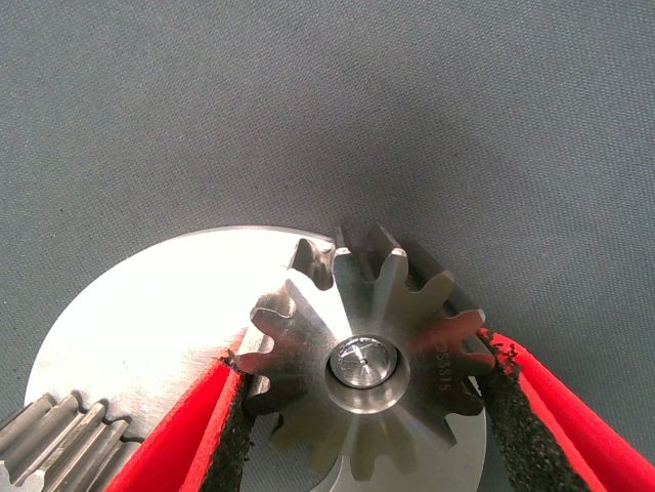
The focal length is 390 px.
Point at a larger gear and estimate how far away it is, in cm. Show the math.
Location: (368, 350)
Edges: (268, 295), (444, 416)
Span in the image = √((444 − 268)² + (416 − 295)²) = 214 px
Physical span ≈ 4.2 cm
Depth = focal length × physical span / span in the image = 390 × 4.2 / 214 = 7.7 cm
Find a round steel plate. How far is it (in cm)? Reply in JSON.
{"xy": [154, 319], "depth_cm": 10.5}
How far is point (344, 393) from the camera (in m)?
0.077
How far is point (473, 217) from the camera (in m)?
0.108
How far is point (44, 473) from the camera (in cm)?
8.6
